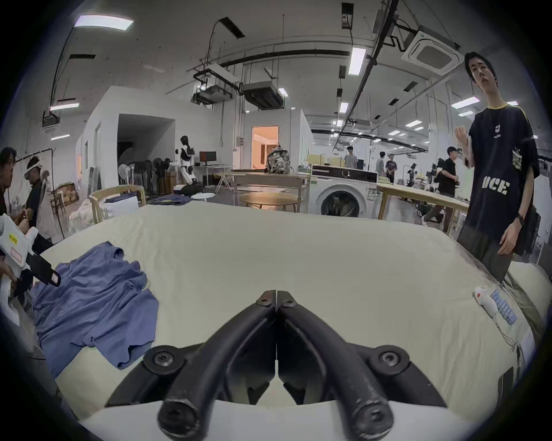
1. Okay, point (379, 247) versus point (190, 142): which one's closer to the camera?
Point (379, 247)
2. In this image, is point (188, 300) over 0.7 meters away from the camera? Answer yes or no.
No
3. If I'm looking through this camera, how far away is point (182, 107) (metres)?
3.82 meters
4. I'd like the distance from the camera to point (363, 110). Report lengths in metres.
6.02 meters
5. What distance is point (316, 172) from the camera at (metres)?
1.31 meters
6. How far back from the lens is point (221, 195) (metres)?
4.17 meters
